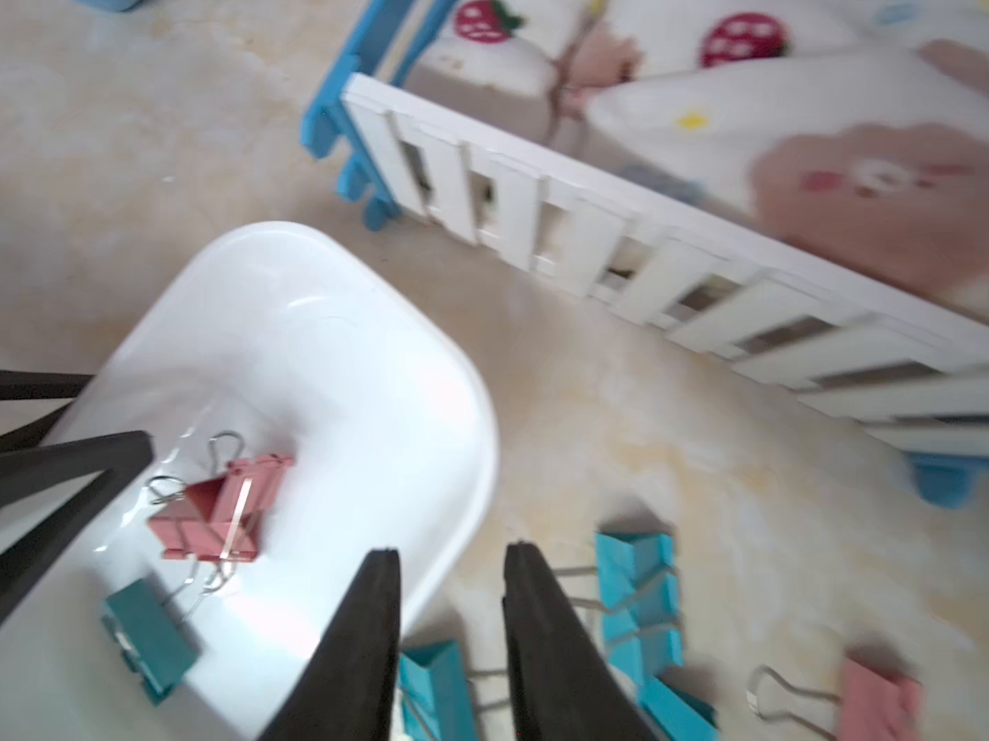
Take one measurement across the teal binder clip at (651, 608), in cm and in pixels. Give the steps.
Actual size: about 3.6 cm
Opposite edges: (602, 612), (679, 606)
Size in the image = sqrt((679 - 602)^2 + (612 - 606)^2) = 77 px
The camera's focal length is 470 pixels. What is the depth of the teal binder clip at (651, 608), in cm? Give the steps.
Distance from the camera = focal length * actual size / size in the image = 470 * 3.6 / 77 = 22.0 cm
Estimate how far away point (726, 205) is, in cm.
16.4
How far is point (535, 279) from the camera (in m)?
0.26
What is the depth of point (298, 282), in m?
0.25
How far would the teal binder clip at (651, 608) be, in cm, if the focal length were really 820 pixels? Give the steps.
Distance from the camera = focal length * actual size / size in the image = 820 * 3.6 / 77 = 38.3 cm
